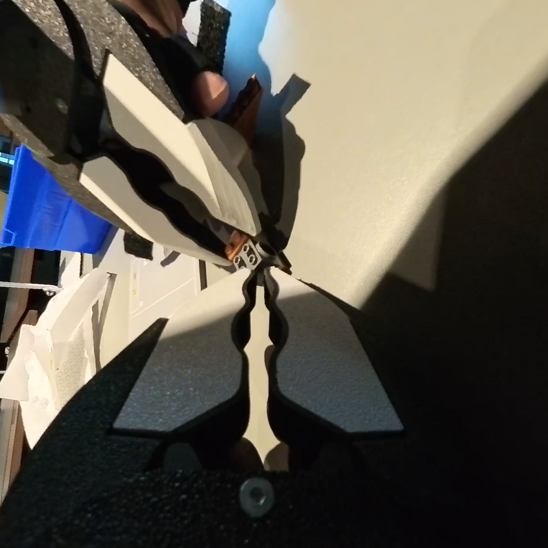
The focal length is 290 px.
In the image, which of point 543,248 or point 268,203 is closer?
point 543,248

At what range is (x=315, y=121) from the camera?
16.1cm

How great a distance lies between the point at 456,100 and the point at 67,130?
0.169 meters

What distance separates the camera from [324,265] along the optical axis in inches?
5.48

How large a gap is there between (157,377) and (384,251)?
95 millimetres

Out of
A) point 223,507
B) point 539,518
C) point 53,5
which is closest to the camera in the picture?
point 223,507

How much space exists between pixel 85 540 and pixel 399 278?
0.113m

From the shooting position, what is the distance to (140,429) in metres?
0.059

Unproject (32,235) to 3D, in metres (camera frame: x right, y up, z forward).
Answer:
(-0.291, 0.044, 0.347)

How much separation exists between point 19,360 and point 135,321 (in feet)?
0.661

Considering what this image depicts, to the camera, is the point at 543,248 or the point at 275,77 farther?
the point at 275,77

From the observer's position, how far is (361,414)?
0.213 ft

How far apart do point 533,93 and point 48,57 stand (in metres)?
0.182

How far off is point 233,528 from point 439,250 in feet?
0.336

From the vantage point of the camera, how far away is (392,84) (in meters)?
0.134

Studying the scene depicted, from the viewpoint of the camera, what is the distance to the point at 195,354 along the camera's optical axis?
79 millimetres

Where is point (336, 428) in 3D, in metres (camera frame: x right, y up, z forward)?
(0.014, -0.033, 0.062)

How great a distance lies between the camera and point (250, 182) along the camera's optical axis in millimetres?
189

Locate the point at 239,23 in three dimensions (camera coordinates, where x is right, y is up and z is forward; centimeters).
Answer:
(-2.6, 18.8, 23.7)

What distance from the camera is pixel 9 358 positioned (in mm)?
1680

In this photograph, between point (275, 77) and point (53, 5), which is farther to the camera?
point (275, 77)

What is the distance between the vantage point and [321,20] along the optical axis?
17.4 cm

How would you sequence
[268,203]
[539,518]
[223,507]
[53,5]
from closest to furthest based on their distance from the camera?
[223,507]
[539,518]
[53,5]
[268,203]
